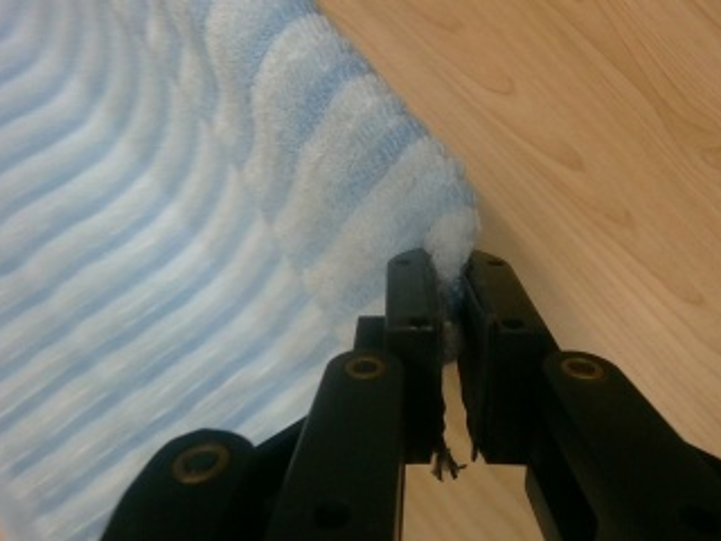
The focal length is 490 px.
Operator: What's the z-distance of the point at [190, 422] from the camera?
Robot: The point at [190, 422] sits about 21.0 cm away.
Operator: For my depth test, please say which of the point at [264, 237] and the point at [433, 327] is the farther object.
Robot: The more distant is the point at [264, 237].
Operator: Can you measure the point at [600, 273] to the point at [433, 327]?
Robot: Around 17.4 cm, point to point.
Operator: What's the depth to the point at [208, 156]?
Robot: Approximately 22.1 cm.
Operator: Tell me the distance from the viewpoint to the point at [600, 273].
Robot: The point at [600, 273] sits about 22.0 cm away.
